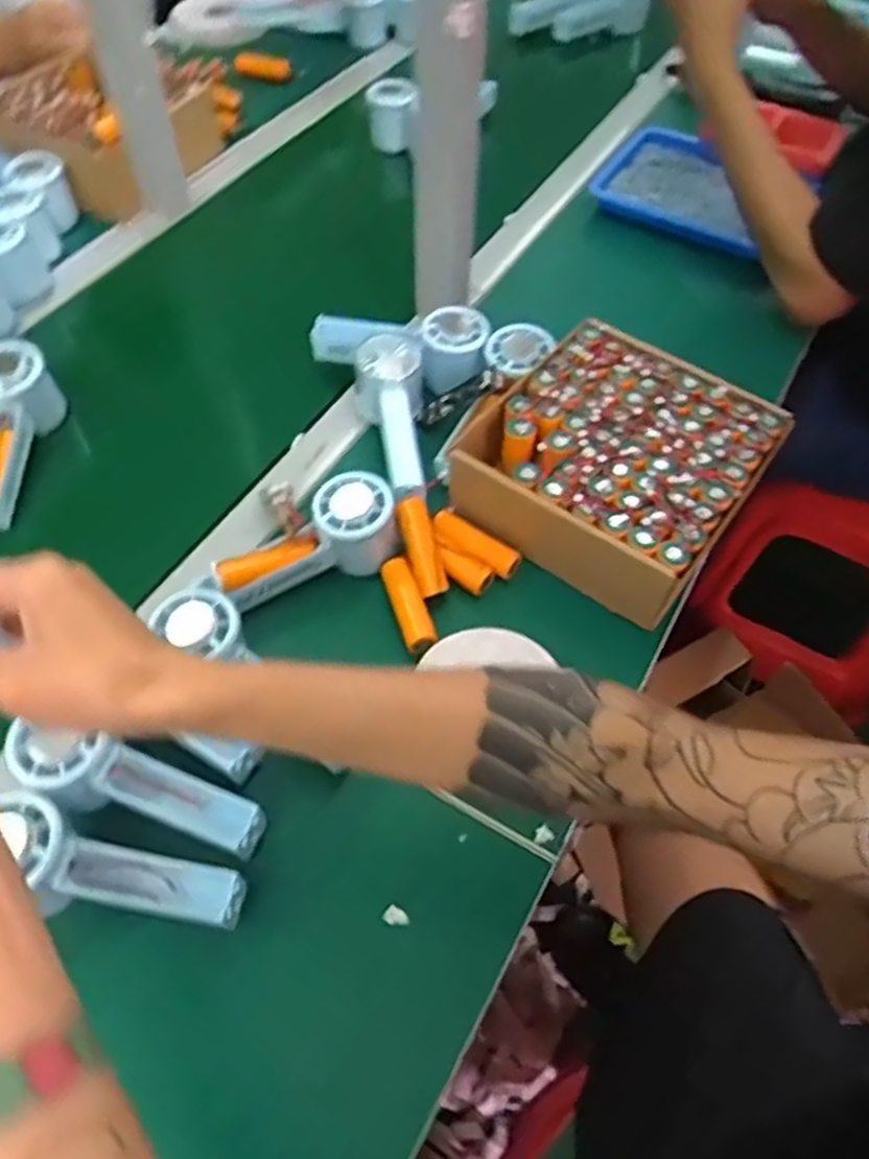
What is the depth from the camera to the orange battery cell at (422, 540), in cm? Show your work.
Edge pixels: (407, 497), (436, 596)
Real size across the view ≈ 7.6 cm
Apparent size = √((436 − 407)² + (596 − 497)²) = 103 px
Focal length ≈ 770 px
Depth = focal length × real size / apparent size = 770 × 7.6 / 103 = 56.8 cm
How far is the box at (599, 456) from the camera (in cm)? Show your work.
Edge pixels: (487, 399), (712, 549)
Real size across the view ≈ 20.7 cm
Apparent size = √((712 − 487)² + (549 − 399)²) = 270 px
Depth = focal length × real size / apparent size = 770 × 20.7 / 270 = 59.0 cm
